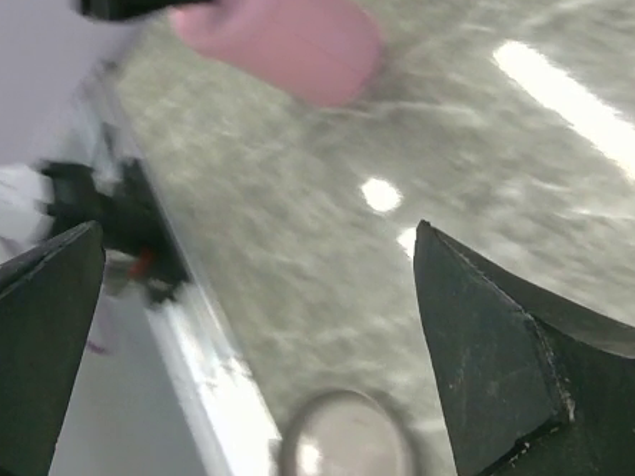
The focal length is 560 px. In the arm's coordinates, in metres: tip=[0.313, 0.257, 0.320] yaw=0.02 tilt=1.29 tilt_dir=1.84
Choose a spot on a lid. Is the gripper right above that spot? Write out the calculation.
Lid: at (349, 456)
Spot straight below the gripper: (572, 306)
Offset right in the image ≈ -0.180 m
Offset up in the image ≈ -0.108 m
Image right, in the arm's axes = (cos(yaw), sin(yaw)) = (cos(0.02), sin(0.02)) = (1.000, 0.020)
Image up, in the arm's axes = (-sin(yaw), cos(yaw)) = (-0.020, 1.000)
Move = offset right · image right + offset up · image up = -0.180 · (1.000, 0.020) + (-0.108) · (-0.020, 1.000) = (-0.178, -0.112) m
Target = tip + move = (0.313, 0.257) + (-0.178, -0.112) = (0.135, 0.145) m
Length of the move = √((-0.178)² + (-0.112)²) = 0.210 m
Lined up (within 0.02 m)? 0.210 ≥ 0.02, so no
